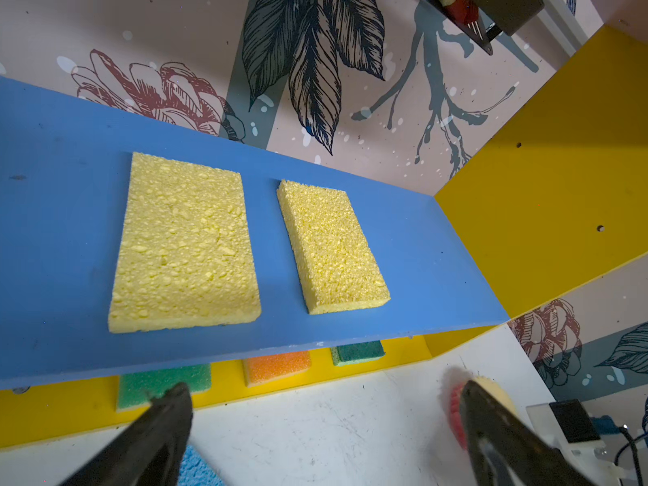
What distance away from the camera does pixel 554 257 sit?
0.307 metres

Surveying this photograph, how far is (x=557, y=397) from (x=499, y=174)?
53.5 cm

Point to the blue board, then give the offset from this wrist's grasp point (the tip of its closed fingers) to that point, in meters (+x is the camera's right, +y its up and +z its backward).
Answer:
(21, 252), offset (-0.157, 0.044, -0.047)

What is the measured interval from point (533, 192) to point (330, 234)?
265 mm

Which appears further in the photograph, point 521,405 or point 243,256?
point 521,405

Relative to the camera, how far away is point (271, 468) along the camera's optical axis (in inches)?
10.30

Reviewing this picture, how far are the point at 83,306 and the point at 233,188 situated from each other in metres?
0.116

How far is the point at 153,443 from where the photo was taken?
7.5cm

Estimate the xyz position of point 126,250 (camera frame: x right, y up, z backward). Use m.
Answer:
(-0.110, -0.003, -0.152)

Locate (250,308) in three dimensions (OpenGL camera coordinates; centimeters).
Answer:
(-4.5, -3.7, -16.9)

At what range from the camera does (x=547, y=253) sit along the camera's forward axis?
31.2 cm

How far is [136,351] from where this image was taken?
142 mm

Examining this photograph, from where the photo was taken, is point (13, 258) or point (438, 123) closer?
point (13, 258)

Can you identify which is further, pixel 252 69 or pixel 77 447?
pixel 252 69

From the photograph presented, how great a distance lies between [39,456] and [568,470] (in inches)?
12.19

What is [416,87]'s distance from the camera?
1.704 ft

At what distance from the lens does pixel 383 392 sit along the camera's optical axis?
36.6cm

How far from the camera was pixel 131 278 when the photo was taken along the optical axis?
146 millimetres
